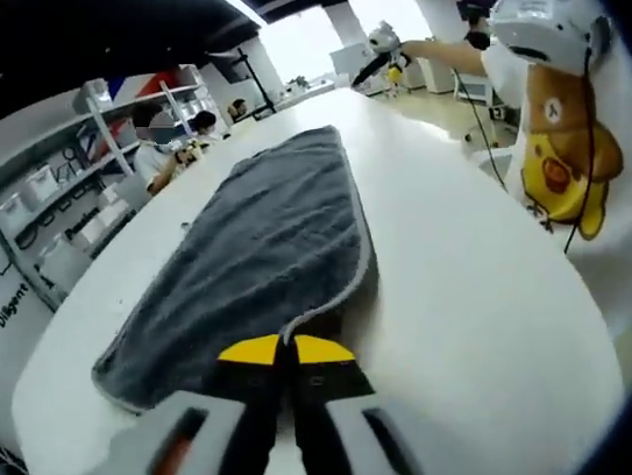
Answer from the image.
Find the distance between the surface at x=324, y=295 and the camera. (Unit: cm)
19.4

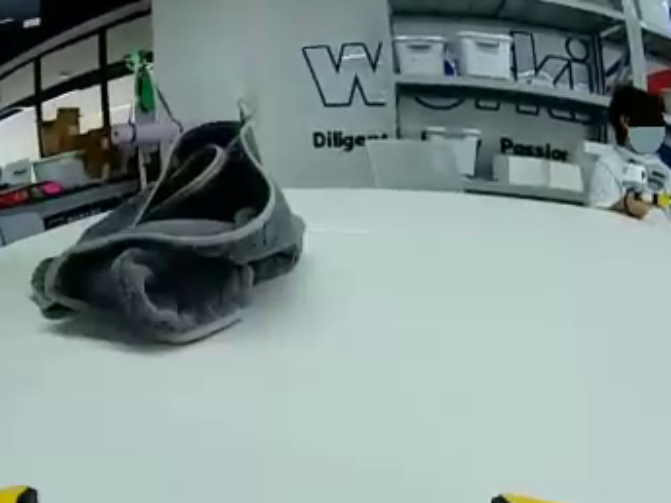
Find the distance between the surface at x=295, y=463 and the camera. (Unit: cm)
14.7

